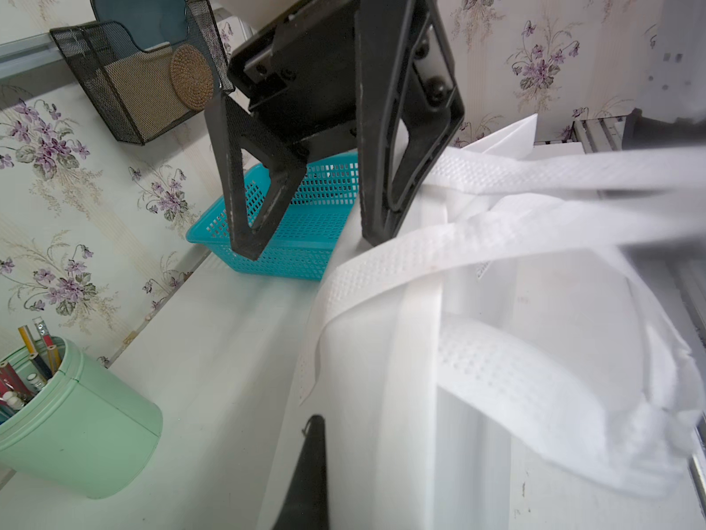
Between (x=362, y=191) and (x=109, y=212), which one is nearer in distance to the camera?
(x=362, y=191)

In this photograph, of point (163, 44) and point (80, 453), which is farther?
point (163, 44)

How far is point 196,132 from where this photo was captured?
648 mm

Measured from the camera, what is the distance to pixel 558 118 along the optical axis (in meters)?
0.70

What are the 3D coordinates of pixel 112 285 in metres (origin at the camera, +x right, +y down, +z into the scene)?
(-0.431, 0.034, 0.506)

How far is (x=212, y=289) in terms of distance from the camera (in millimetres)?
544

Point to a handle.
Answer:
(512, 243)

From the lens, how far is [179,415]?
1.252 ft

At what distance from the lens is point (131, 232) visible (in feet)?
1.75

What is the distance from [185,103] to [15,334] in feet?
1.40

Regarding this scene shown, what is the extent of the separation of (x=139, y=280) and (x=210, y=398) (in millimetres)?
303

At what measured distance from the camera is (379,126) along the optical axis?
99mm

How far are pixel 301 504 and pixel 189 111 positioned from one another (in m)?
0.64

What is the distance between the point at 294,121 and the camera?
168mm

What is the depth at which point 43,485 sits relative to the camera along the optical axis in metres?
0.35

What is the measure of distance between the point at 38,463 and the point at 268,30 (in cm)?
40.2

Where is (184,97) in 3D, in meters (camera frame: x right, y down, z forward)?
(-0.307, -0.285, 0.517)

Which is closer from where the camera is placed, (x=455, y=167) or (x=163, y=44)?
(x=455, y=167)
